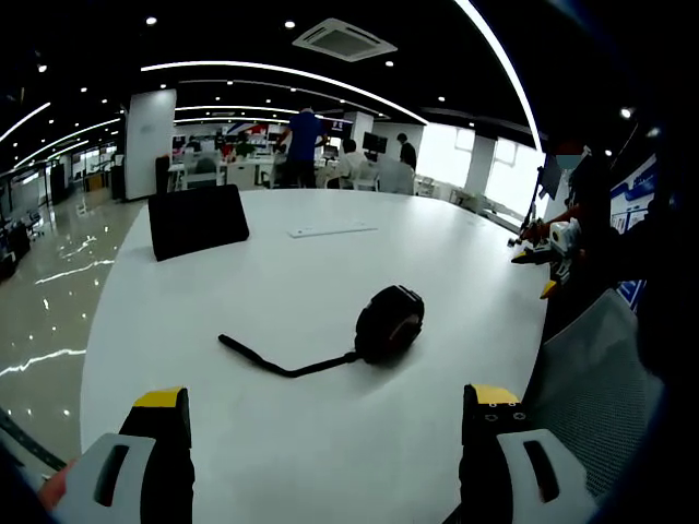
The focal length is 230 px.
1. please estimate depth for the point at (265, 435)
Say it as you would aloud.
eighteen centimetres
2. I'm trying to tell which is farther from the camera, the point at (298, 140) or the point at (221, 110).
the point at (221, 110)
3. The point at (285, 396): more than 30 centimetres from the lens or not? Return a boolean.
false
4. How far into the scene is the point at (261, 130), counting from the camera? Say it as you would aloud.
five hundred twenty-four centimetres
